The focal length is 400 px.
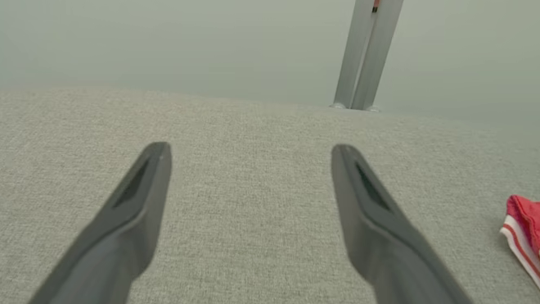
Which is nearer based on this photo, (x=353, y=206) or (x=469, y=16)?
(x=353, y=206)

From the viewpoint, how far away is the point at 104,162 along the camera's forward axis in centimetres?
31.6

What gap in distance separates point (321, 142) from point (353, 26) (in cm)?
39.8

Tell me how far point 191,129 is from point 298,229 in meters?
0.157

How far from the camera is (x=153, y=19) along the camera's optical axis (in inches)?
27.00

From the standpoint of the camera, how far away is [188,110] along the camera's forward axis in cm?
41.5

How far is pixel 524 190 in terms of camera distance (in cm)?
34.9

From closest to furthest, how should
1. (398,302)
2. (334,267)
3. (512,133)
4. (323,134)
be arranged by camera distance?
(398,302) < (334,267) < (323,134) < (512,133)

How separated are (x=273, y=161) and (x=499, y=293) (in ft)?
0.588

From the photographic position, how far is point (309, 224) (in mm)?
282

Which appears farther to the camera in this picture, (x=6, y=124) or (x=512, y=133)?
(x=512, y=133)

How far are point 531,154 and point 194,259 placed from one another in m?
0.359

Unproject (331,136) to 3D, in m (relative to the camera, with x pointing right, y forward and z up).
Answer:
(0.061, 0.395, 0.016)

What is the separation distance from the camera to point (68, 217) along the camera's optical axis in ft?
0.857

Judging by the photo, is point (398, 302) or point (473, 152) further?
point (473, 152)

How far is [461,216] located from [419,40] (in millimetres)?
495

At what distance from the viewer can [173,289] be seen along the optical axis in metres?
0.226

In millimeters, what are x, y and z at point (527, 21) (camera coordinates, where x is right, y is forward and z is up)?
(446, 703, 227)

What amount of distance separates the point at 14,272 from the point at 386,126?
0.360 metres

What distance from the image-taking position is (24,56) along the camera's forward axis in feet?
2.355

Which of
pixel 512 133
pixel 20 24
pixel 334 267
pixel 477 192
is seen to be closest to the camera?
pixel 334 267

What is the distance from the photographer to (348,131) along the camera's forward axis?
1.347 feet

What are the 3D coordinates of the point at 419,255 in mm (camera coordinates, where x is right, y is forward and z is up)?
(27, 75, -19)
